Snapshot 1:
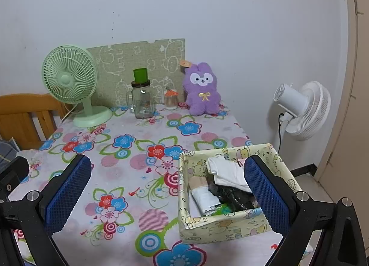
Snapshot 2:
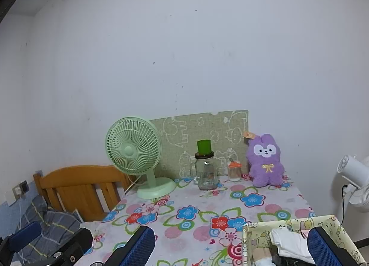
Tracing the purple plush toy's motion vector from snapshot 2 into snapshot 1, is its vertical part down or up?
up
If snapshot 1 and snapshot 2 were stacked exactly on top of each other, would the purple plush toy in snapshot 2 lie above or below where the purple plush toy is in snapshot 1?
below
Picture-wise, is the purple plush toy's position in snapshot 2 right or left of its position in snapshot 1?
right
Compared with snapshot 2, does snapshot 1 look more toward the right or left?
right
